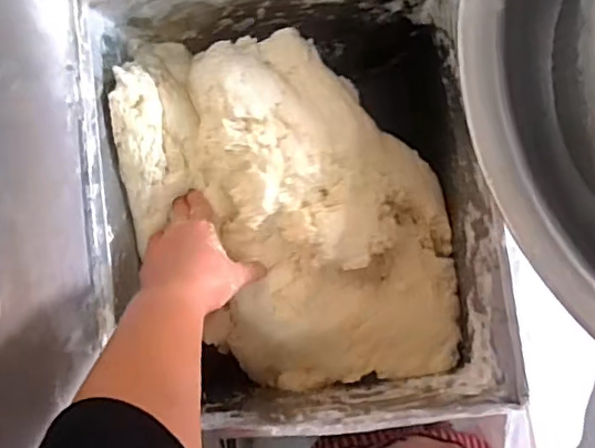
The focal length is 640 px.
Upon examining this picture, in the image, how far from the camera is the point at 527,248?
0.31 meters

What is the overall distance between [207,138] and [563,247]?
1.129 ft

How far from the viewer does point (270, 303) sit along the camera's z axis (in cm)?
58.9

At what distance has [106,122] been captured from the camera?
563mm

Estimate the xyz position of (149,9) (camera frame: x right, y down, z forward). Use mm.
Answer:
(-140, -203, 597)

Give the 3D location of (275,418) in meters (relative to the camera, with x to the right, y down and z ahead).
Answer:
(-0.019, 0.165, 0.545)

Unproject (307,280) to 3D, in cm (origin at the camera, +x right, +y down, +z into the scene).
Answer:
(0.9, 5.1, 58.3)

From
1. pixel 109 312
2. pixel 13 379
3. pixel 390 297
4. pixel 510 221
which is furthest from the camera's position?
pixel 390 297

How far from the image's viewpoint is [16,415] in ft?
1.44

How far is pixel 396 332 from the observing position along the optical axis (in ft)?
2.00

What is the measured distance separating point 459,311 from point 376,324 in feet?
0.35

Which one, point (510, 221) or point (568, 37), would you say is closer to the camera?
point (510, 221)

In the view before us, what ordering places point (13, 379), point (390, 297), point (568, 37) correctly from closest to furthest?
point (568, 37), point (13, 379), point (390, 297)

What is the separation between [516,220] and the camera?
0.31m

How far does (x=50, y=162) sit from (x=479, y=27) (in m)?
0.34

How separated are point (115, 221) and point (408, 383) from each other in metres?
0.32

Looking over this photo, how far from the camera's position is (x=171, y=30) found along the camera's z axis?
672 mm

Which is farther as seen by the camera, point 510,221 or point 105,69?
point 105,69

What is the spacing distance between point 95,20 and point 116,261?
21.9 centimetres

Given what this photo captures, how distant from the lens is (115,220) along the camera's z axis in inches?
22.05

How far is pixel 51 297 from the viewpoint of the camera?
0.48m

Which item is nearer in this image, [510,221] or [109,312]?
[510,221]

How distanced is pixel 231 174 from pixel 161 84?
110 millimetres
